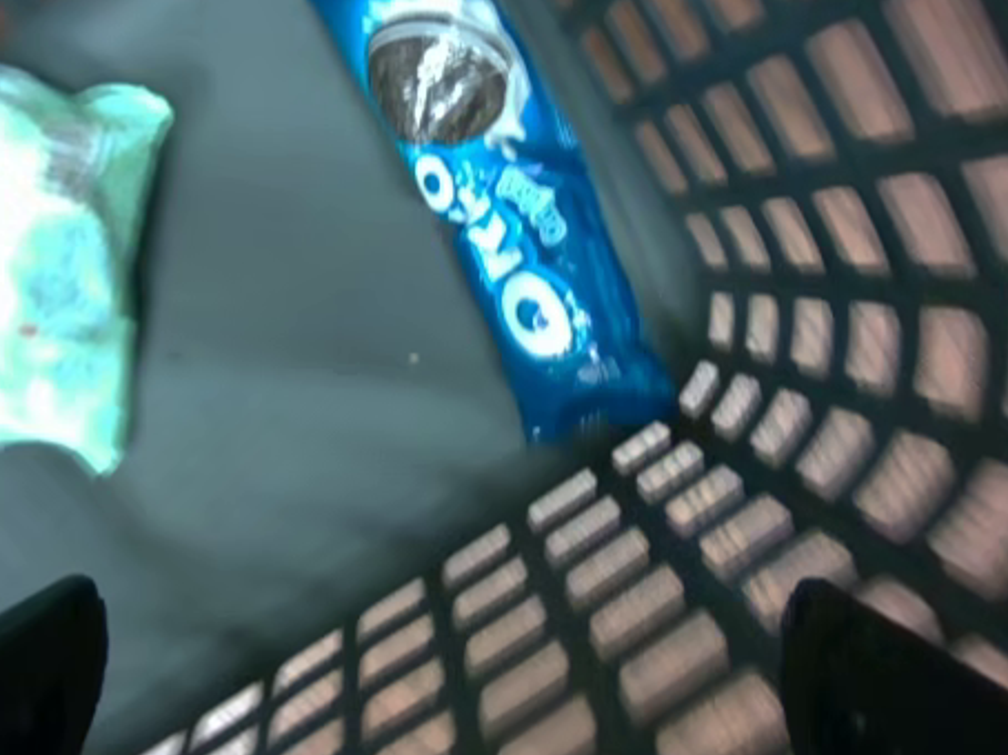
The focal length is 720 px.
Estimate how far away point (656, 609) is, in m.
0.185
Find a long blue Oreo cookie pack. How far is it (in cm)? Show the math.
Position in the image: (496, 185)
Edges: (433, 211), (576, 140)
Size in pixels = √((576 - 433)² + (211 - 140)²) = 160 px
Actual size ≈ 5.3 cm
Distance = focal length · actual size / size in pixels = 720 · 5.3 / 160 = 23.9 cm
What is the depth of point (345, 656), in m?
0.251
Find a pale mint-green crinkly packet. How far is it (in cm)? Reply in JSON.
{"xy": [23, 263], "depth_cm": 22.5}
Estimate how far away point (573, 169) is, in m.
0.237
